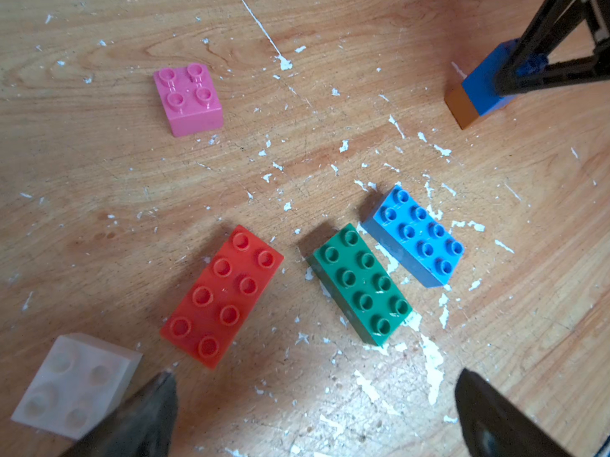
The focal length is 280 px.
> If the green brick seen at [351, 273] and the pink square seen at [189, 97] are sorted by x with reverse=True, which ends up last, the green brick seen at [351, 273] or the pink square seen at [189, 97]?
the pink square
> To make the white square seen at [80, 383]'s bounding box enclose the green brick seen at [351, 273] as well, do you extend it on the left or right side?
right
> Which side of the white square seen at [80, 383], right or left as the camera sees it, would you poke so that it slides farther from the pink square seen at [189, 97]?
right
